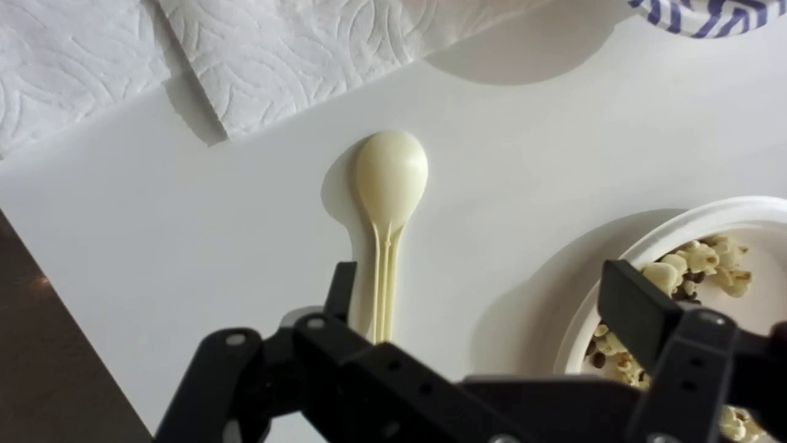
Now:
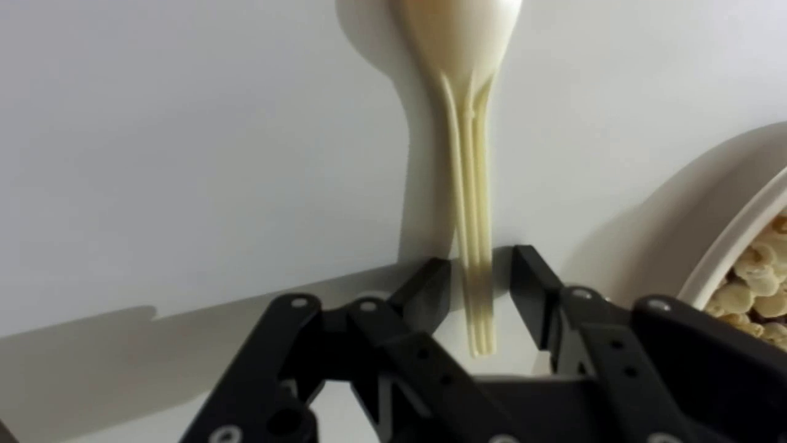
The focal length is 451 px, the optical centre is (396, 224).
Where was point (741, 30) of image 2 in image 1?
[572, 164]
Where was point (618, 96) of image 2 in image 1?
[490, 215]
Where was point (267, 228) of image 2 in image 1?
[276, 313]
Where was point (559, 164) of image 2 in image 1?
[457, 259]
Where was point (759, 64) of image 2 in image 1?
[596, 181]
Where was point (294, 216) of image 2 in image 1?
[291, 305]
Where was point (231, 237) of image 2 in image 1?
[257, 319]
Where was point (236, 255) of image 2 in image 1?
[261, 328]
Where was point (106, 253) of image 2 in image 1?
[194, 332]
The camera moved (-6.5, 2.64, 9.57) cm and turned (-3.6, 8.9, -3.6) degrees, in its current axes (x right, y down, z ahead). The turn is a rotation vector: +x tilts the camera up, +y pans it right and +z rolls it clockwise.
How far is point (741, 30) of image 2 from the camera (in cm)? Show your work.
Match in image 1: (572, 164)
Lens distortion: small
With the camera's turn undone = (572, 164) rotated by (3.6, -8.9, 3.6) degrees = (501, 147)
Parallax in x = 501 − 741 = -240 px
Pixels from centre = 501 − 396 = 105 px
Depth = (focal length × move right − pixels from centre × move ahead) / parallax = (451 × (-6.5) − 105 × 9.57) / (-240) = (-2931.5 − 1004.85) / (-240) = -3936.35 / (-240) = 16.4 cm
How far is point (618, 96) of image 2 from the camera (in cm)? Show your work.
Match in image 1: (490, 215)
Lens distortion: small
With the camera's turn undone = (490, 215) rotated by (3.6, -8.9, 3.6) degrees = (420, 191)
Parallax in x = 420 − 618 = -198 px
Pixels from centre = 420 − 396 = 24 px
Depth = (focal length × move right − pixels from centre × move ahead) / parallax = (451 × (-6.5) − 24 × 9.57) / (-198) = (-2931.5 − 229.68) / (-198) = -3161.18 / (-198) = 16.0 cm
